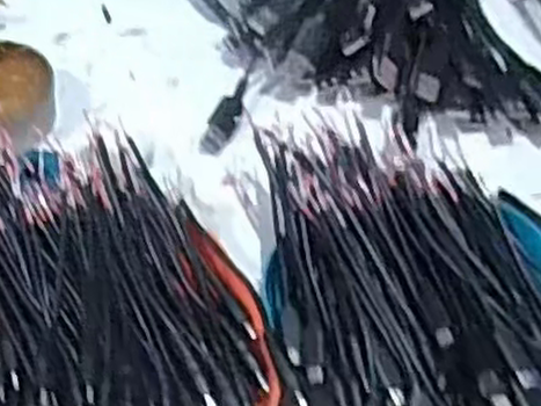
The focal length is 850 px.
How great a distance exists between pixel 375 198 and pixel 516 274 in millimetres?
68

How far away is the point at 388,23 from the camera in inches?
19.59

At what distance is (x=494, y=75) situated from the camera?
0.502m

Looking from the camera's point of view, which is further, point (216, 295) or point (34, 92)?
point (34, 92)

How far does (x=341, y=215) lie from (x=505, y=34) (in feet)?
0.653

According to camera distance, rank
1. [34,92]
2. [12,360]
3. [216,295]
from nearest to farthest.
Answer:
[12,360], [216,295], [34,92]

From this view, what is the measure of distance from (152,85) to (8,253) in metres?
0.175

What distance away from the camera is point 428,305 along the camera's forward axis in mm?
379

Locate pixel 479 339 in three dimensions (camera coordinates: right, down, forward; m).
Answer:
(0.082, 0.057, 0.368)

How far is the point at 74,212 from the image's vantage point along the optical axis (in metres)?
0.381

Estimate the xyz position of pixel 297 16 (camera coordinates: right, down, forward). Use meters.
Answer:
(0.011, -0.102, 0.501)

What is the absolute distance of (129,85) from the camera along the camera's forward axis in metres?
0.500

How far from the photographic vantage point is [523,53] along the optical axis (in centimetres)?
53.3

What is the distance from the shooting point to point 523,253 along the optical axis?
415 mm

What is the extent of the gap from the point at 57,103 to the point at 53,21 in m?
0.073

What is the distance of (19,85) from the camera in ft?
1.535

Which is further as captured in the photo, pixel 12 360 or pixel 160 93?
pixel 160 93

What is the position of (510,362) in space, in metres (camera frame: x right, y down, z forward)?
(0.093, 0.065, 0.360)

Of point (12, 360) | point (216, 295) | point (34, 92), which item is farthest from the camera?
point (34, 92)

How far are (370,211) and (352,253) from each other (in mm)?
24

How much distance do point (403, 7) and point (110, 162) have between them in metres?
0.191

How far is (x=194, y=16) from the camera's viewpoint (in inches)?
21.26
